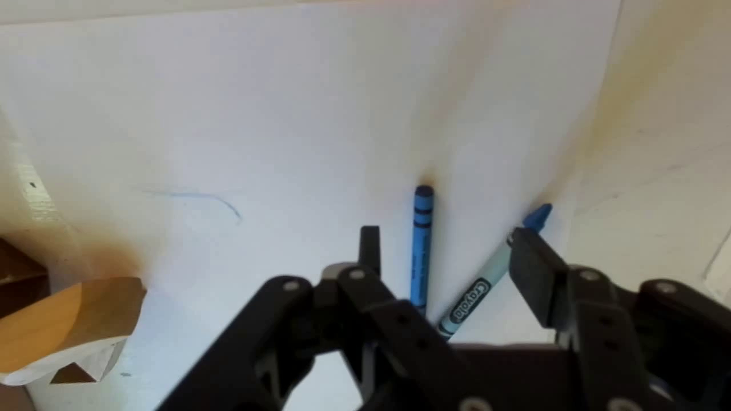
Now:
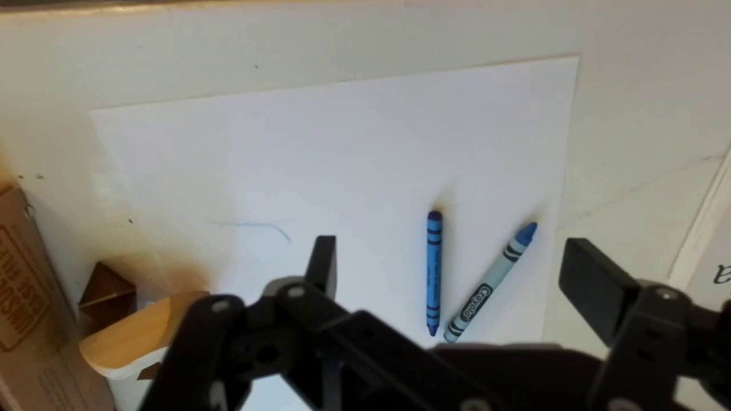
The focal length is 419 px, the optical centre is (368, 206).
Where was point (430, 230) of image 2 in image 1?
[418, 210]
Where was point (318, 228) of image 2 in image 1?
[277, 202]
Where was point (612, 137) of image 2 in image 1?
[657, 95]
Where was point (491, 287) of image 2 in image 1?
[489, 283]
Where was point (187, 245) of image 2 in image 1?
[108, 218]
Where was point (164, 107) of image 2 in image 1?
[64, 27]
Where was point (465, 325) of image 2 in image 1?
[455, 328]
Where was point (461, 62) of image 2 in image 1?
out of view
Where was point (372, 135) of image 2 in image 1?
[345, 79]
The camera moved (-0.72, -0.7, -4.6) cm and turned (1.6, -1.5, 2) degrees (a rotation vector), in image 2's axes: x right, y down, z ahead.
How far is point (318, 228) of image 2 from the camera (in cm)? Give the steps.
In image 1: (277, 202)
Lens distortion: small
Corrected for the turn = (277, 202) rotated by (-1.6, 1.5, -2) degrees = (289, 217)
Shift in x = 289 - 318 = -29 px
Pixels from centre = 289 - 368 = -79 px
Depth = (focal length * move right - pixels from centre * move ahead) / shift = (419 * (-0.72) - (-79) * (-4.6)) / (-29) = (-301.68 - 363.4) / (-29) = -665.08 / (-29) = 22.9 cm
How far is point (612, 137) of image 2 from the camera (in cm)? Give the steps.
In image 1: (657, 95)
Lens distortion: small
Corrected for the turn = (657, 95) rotated by (-1.6, 1.5, -2) degrees = (667, 95)
Shift in x = 667 - 612 = 55 px
Pixels from centre = 667 - 368 = 299 px
Depth = (focal length * move right - pixels from centre * move ahead) / shift = (419 * (-0.72) - 299 * (-4.6)) / 55 = (-301.68 - (-1375.4)) / 55 = 1073.72 / 55 = 19.5 cm
